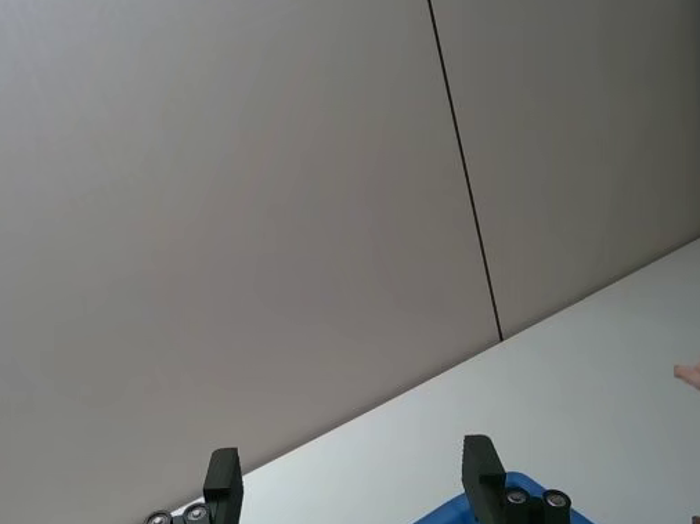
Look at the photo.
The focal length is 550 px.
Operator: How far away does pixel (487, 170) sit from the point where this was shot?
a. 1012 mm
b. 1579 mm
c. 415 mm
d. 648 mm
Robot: d
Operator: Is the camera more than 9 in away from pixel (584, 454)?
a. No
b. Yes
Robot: b
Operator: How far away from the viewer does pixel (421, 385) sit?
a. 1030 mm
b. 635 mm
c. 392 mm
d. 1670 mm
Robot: b
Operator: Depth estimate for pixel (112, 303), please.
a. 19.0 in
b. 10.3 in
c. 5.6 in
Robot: a
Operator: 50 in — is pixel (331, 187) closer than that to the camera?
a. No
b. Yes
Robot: b
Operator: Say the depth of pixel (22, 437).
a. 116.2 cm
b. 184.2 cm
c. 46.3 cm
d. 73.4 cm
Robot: c
